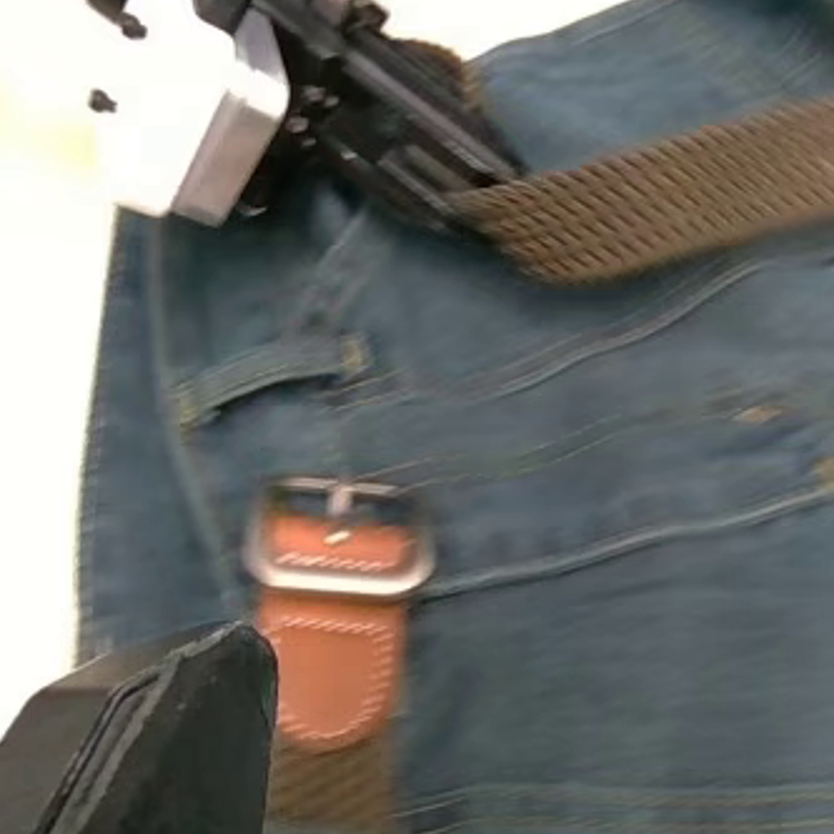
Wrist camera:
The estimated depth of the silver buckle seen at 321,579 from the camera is 0.230 m.
